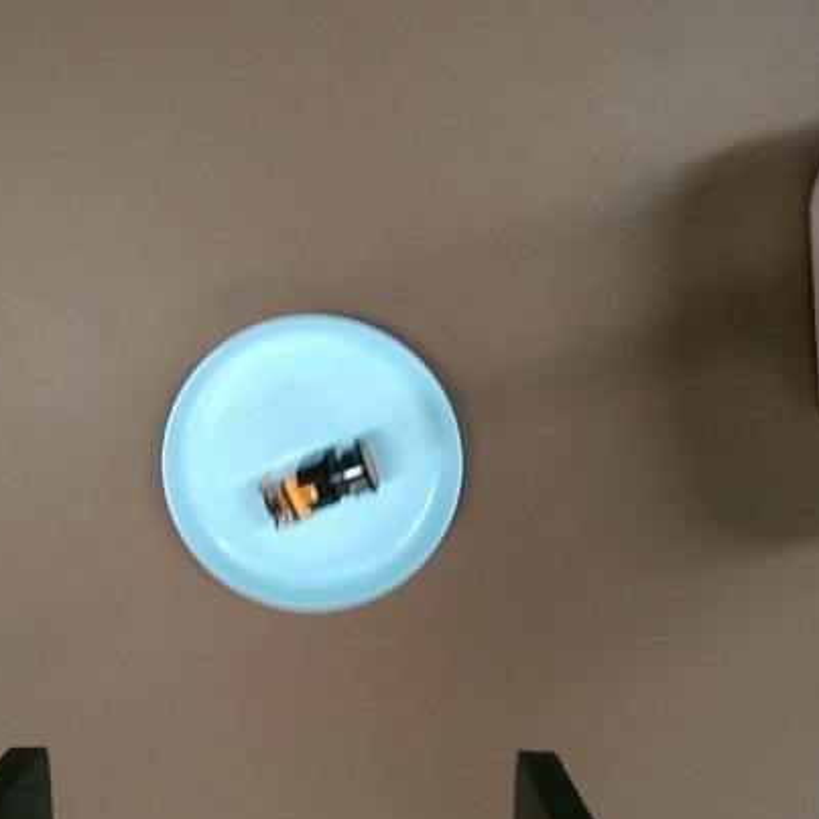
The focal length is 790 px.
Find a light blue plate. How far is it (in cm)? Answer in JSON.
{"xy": [293, 387], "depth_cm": 48.8}
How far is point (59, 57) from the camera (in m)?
0.444
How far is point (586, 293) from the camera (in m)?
0.480
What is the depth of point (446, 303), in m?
0.481
